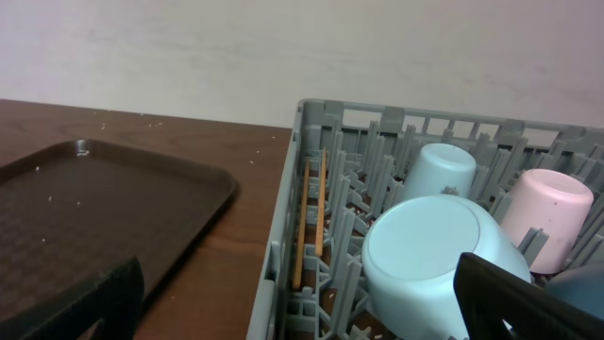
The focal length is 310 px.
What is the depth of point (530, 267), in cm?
30.4
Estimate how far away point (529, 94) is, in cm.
56.1
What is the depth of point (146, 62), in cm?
58.2
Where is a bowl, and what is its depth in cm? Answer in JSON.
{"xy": [434, 260], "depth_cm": 20.6}
